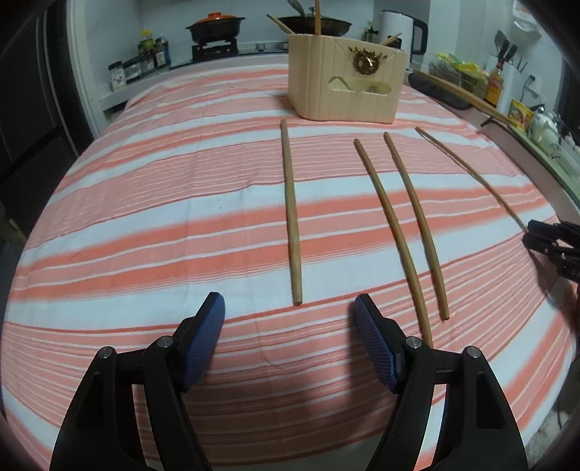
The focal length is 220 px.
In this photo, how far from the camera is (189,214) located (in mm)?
162

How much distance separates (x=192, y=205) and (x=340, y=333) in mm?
143

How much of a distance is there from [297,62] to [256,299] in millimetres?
303

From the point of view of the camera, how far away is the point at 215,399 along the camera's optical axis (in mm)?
86

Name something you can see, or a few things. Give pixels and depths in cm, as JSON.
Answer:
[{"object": "striped tablecloth", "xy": [145, 225], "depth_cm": 15.6}]

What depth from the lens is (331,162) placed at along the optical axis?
20.6 cm

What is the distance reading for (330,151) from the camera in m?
0.220

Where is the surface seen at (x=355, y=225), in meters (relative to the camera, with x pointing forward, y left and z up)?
(0.156, -0.048, 0.010)

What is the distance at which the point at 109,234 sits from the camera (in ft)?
0.490

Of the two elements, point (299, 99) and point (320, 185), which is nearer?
point (320, 185)

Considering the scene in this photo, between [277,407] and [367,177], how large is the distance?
19.2 centimetres

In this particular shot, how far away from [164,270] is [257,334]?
7.5cm

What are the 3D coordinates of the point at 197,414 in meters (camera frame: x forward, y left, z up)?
(0.079, 0.045, -0.087)

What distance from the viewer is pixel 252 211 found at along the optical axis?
0.163 metres

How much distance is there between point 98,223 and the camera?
0.517ft

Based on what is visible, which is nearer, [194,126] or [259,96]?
[194,126]

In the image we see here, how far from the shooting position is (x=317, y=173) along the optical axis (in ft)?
0.637

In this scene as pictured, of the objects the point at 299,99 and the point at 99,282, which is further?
the point at 299,99
